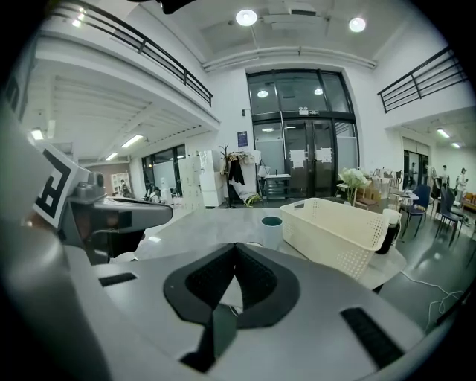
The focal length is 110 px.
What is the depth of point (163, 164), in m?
4.57
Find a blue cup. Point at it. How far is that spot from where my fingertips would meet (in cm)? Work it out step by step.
Where the fingertips would meet: pixel (230, 241), depth ~ 10.7 cm
Blue cup: pixel (271, 228), depth ~ 35.5 cm
Ahead = object depth - fingertip depth = 35.5 - 10.7 = 24.8 cm
Right of the fingertips ~ 12.0 cm
Down from the fingertips ~ 8.0 cm
Total distance = sqrt(ahead**2 + right**2 + down**2) = sqrt(24.8**2 + 12.0**2 + 8.0**2) = 28.7 cm
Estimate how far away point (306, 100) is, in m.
2.71
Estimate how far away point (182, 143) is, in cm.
383.9
